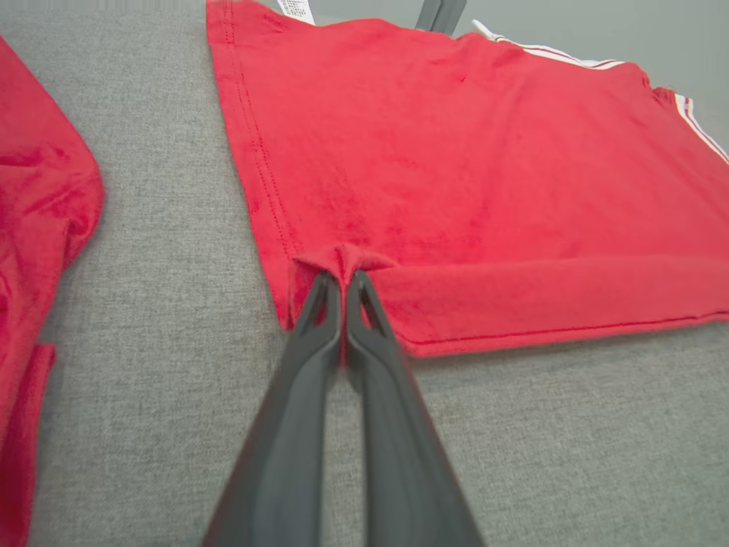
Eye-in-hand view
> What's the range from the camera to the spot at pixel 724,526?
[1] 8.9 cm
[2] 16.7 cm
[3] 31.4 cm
[2] 16.7 cm
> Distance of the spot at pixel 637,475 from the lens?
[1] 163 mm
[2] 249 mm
[1] 163 mm
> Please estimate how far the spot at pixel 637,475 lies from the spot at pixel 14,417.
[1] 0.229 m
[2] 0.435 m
[1] 0.229 m
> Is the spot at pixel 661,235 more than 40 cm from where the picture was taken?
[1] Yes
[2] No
[2] No
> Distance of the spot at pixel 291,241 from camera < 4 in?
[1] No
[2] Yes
[1] No
